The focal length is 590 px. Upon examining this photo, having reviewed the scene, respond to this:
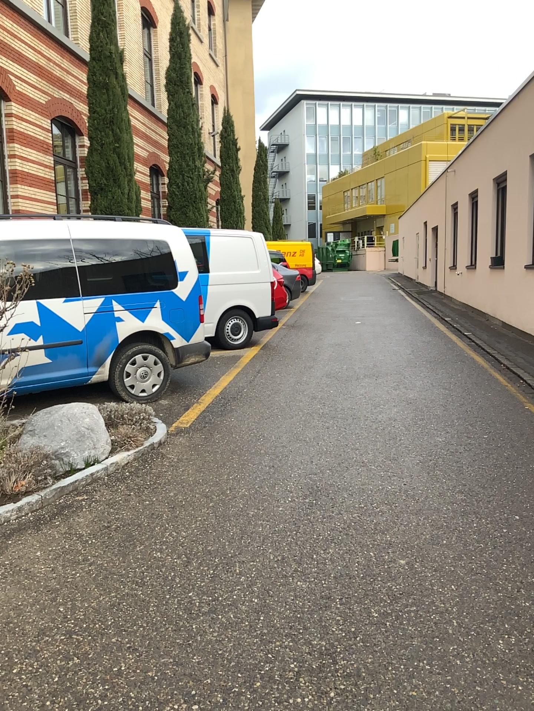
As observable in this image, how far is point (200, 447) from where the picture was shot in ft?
15.2

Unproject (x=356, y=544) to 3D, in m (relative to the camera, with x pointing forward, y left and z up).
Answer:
(3.11, -0.47, -1.04)

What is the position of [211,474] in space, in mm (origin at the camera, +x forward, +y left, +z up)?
(4086, 376, -880)

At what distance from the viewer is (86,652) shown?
7.48 feet

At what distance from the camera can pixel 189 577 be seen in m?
2.80

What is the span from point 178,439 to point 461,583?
8.71 ft

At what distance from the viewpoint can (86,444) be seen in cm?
410

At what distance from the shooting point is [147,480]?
157 inches

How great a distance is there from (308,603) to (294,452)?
1.91 meters

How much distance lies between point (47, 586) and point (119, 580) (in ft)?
1.08

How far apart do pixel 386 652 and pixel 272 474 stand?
187 centimetres

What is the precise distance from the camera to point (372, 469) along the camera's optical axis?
4129 millimetres

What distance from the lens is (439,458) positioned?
4.32 m

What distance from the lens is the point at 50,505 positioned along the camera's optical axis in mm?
3590

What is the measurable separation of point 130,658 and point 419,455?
271cm

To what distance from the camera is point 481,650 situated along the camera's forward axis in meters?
2.30

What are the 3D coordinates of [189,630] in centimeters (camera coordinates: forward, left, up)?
(242, 31, -116)

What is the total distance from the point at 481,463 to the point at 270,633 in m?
2.41
